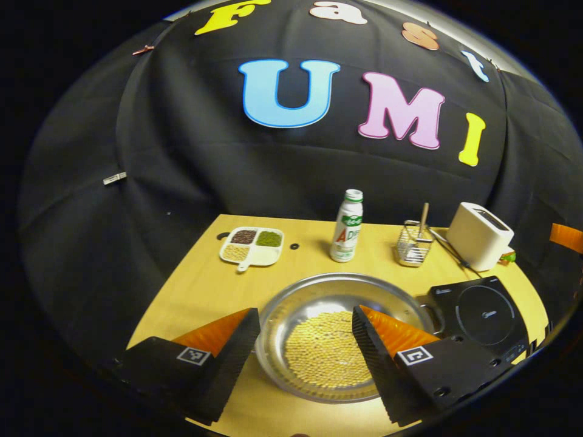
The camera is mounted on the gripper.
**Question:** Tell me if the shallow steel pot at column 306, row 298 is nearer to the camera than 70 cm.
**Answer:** Yes.

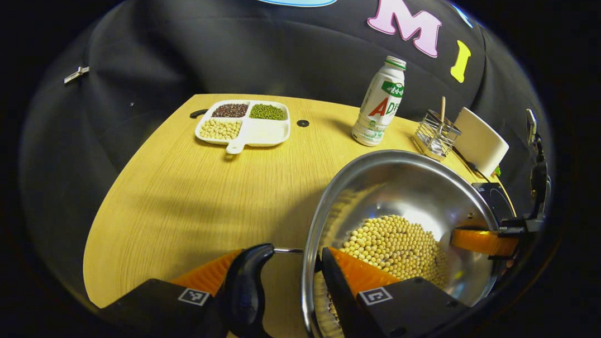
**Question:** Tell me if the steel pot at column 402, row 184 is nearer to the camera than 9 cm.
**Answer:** No.

